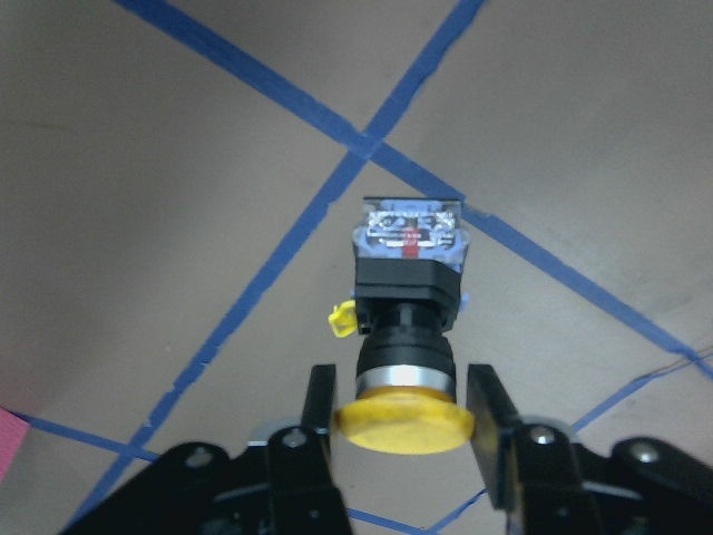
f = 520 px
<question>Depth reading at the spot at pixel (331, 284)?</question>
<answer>0.260 metres from the camera.</answer>
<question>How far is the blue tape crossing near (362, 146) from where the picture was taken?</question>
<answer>About 0.219 metres.</answer>
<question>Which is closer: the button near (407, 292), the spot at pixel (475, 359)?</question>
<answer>The closer one is the button near (407, 292).</answer>
